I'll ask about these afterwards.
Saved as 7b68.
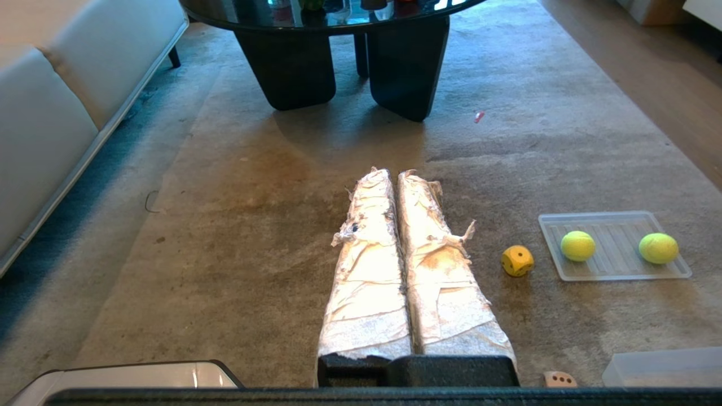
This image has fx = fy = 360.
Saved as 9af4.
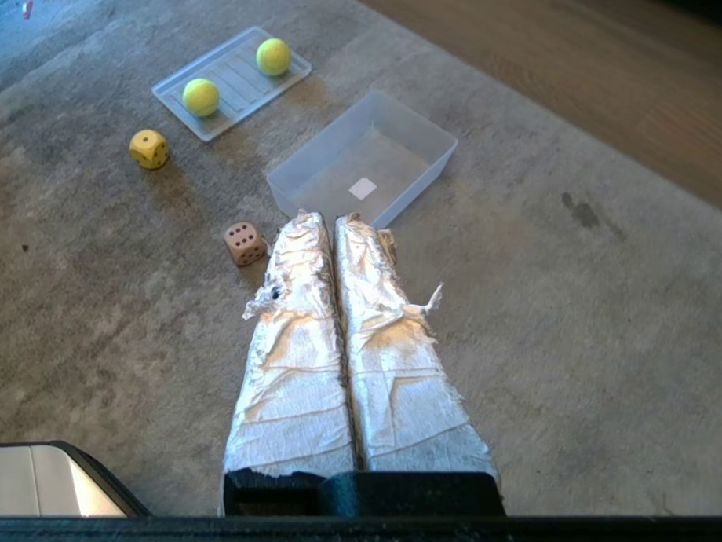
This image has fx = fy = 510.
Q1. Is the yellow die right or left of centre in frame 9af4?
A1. left

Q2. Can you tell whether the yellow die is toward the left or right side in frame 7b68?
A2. right

